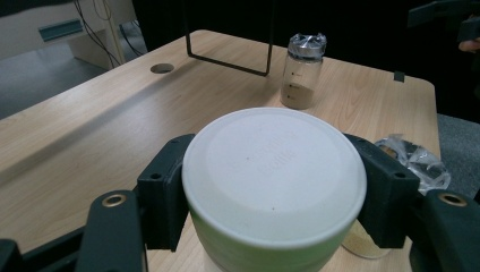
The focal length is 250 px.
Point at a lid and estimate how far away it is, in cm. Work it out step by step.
Location: (274, 178)
Opposite edges: (182, 177), (365, 177)
Apparent span = 365 - 182 = 183 px
Real span: about 5.8 cm
Depth = focal length * real span / apparent span = 250 * 5.8 / 183 = 7.9 cm
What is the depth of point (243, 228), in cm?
6.5
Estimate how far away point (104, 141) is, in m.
0.408
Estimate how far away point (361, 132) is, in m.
0.437
